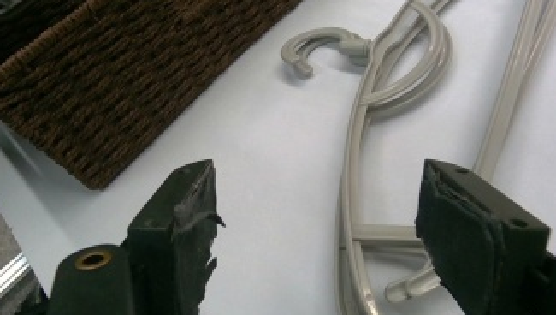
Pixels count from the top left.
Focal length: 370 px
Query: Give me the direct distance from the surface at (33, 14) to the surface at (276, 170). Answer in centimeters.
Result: It comes to 38.4 centimeters.
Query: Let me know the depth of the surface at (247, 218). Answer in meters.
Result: I'd estimate 0.263 meters.
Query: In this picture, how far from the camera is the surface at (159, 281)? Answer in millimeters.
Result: It's 72 millimeters away.
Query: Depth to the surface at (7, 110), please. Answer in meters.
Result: 0.247 meters from the camera.
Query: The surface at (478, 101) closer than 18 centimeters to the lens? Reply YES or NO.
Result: NO
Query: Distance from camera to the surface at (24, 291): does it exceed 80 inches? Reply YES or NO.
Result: NO
